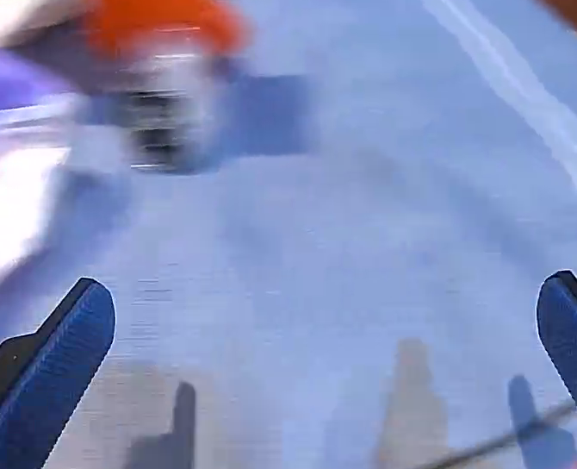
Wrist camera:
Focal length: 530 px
Compare the depth of the point at (524, 21) and the point at (293, 123). Which is farther?
=> the point at (524, 21)
Estimate, in the real 3D scene, the distance from the point at (300, 363) to the point at (565, 71). Report lengths in cm.
=> ~22.1 centimeters
Distance of the point at (567, 304) from the lens, in cm?
=> ~9.3 centimeters
farther from camera: the point at (300, 363) than the point at (223, 174)?
=> no
Depth reading at the point at (145, 420), in cm?
=> ~14.9 centimeters
What is the direct line distance between the point at (524, 21) and the point at (293, 123), in cm?
=> ~17.9 centimeters
please estimate depth for the point at (565, 71)
Report lengths in cm.
=> ~25.9 centimeters
